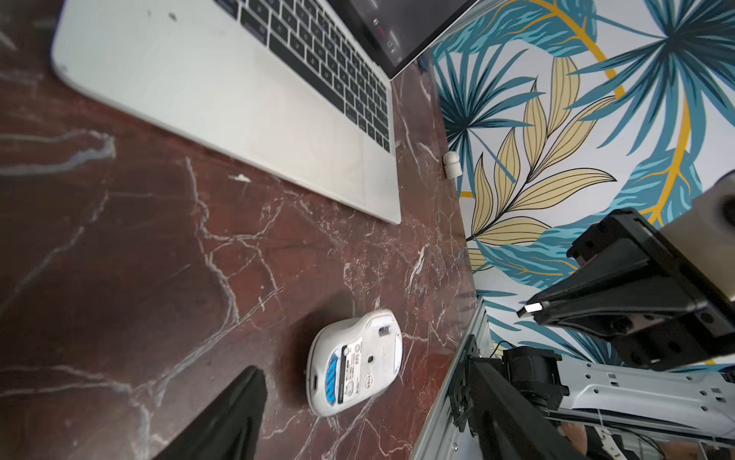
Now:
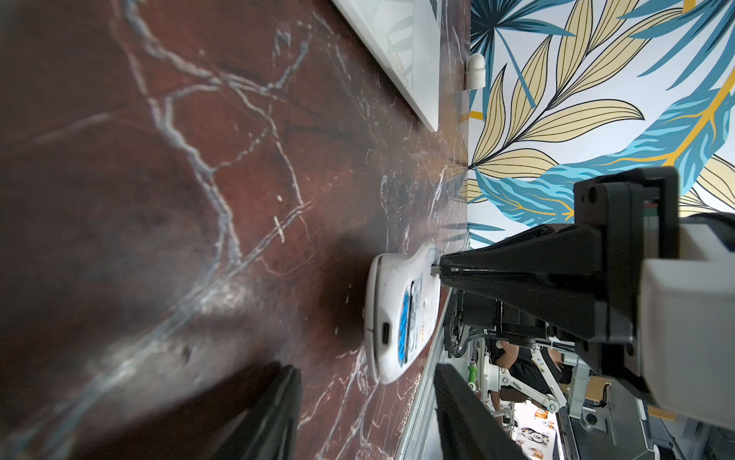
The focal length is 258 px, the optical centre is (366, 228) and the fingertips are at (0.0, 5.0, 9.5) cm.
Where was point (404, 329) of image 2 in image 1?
[333, 379]
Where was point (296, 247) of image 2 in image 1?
[272, 314]
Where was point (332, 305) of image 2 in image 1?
[298, 353]
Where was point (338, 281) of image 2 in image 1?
[304, 337]
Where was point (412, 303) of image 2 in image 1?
[346, 361]
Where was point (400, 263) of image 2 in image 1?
[335, 333]
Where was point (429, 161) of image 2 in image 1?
[401, 245]
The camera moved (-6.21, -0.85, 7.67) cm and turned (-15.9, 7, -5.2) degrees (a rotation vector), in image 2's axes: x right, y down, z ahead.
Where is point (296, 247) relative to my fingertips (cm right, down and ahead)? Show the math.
Match in image 1: (272, 314)
Lens distortion: small
With the camera's turn undone = (272, 314) rotated by (15.9, -7, 5.2) degrees = (236, 232)
Parallax in x = 236 - 296 = -60 px
Pixels from centre = 236 - 366 = -130 px
Depth = (focal length · move right - pixels from centre · move ahead) / parallax = (258 · (-6.21) - (-130) · 7.67) / (-60) = (-1602.18 - (-997.1)) / (-60) = -605.08 / (-60) = 10.1 cm
Right of the camera = (x - centre x) · depth / focal length = (296 - 366) · 10.1 / 258 = -2.7 cm
Down from the camera = (y - centre y) · depth / focal length = (247 - 228) · 10.1 / 258 = 0.7 cm
From the fingertips = (right, down, depth) - fingertips = (-2.7, 0.7, 10.1) - (0.0, 5.0, 9.5) = (-2.7, -4.3, 0.6) cm
Between the fingers? no
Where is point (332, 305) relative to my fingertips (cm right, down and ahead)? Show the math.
Match in image 1: (298, 353)
Lens distortion: small
With the camera's turn undone = (298, 353) rotated by (15.9, -7, 5.2) degrees = (263, 269)
Parallax in x = 263 - 332 = -69 px
Pixels from centre = 263 - 366 = -103 px
Depth = (focal length · move right - pixels from centre · move ahead) / parallax = (258 · (-6.21) - (-103) · 7.67) / (-69) = (-1602.18 - (-790.01)) / (-69) = -812.17 / (-69) = 11.8 cm
Right of the camera ≈ -1.5 cm
Down from the camera ≈ 3.3 cm
From the fingertips = (right, down, depth) - fingertips = (-1.5, 3.3, 11.8) - (0.0, 5.0, 9.5) = (-1.5, -1.7, 2.3) cm
Between the fingers? no
